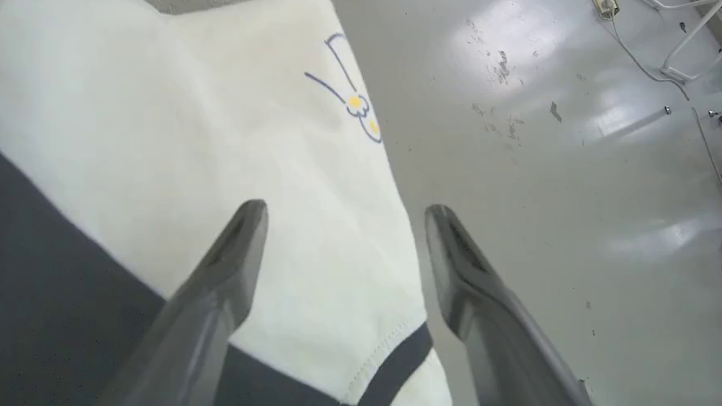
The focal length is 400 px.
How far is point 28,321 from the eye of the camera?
11.6 centimetres

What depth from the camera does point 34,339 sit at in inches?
4.58

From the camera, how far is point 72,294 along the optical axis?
124 mm

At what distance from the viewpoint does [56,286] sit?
4.80 inches

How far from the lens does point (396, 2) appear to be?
918mm

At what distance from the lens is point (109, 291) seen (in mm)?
128

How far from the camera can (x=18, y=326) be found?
0.12m

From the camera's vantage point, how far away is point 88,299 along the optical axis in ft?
0.41
